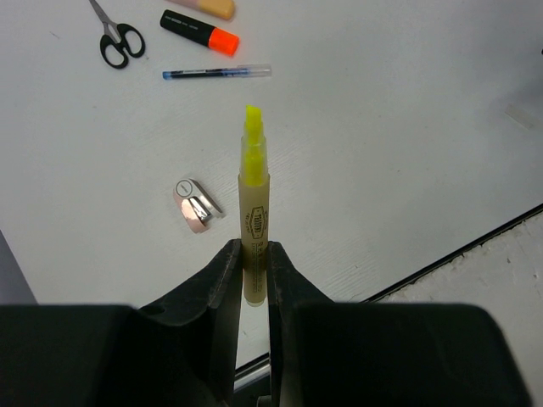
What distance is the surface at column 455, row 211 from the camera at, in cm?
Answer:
41.1
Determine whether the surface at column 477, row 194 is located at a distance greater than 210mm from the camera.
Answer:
yes
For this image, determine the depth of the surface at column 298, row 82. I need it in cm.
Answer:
42.5
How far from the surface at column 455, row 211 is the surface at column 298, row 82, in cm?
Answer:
25.6
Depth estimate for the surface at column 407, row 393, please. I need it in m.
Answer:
0.029
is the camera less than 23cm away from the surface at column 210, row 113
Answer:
no
